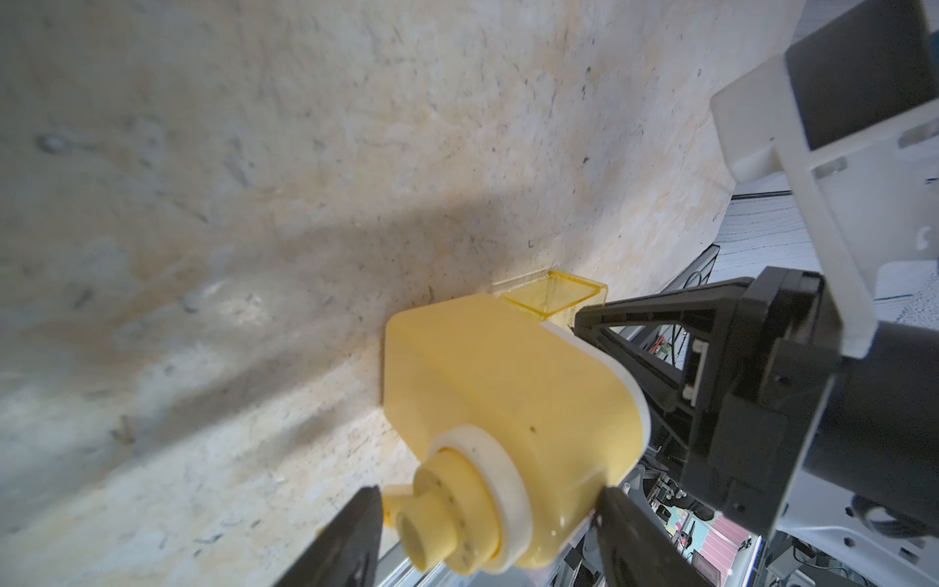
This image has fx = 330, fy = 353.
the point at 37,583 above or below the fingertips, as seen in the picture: below
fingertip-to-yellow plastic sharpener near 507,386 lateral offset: 1 cm to the right
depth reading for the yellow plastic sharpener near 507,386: 9 cm
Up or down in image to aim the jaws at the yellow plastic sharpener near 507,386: up
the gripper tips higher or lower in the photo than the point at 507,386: lower
